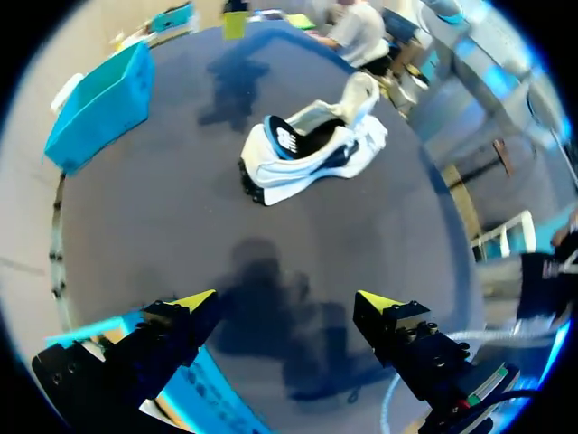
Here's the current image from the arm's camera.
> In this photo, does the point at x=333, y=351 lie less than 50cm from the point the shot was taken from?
yes
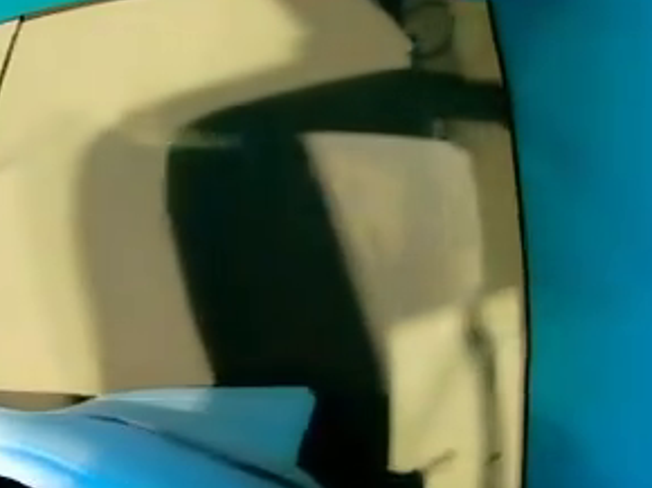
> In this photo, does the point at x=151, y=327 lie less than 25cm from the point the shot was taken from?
yes
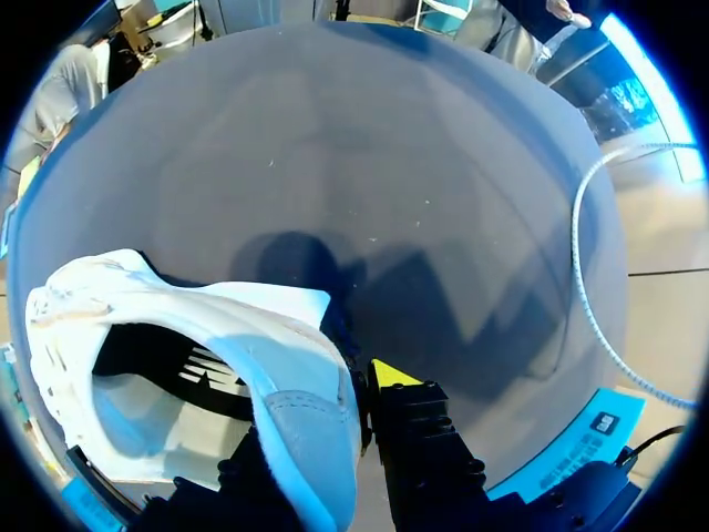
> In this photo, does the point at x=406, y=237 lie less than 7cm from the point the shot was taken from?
no
